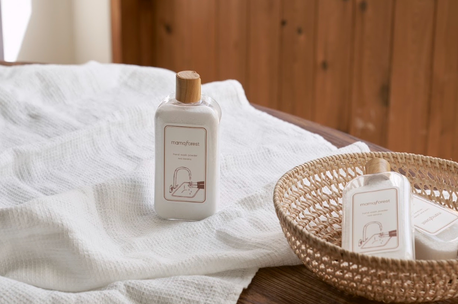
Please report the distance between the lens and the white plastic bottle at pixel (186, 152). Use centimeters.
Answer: 92.5
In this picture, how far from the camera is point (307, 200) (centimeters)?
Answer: 94.3
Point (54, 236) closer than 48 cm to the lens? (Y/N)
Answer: N
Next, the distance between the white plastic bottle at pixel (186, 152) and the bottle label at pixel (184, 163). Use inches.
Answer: 0.5
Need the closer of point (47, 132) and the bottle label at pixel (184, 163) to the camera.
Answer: bottle label at pixel (184, 163)
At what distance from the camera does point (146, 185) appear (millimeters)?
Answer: 1003
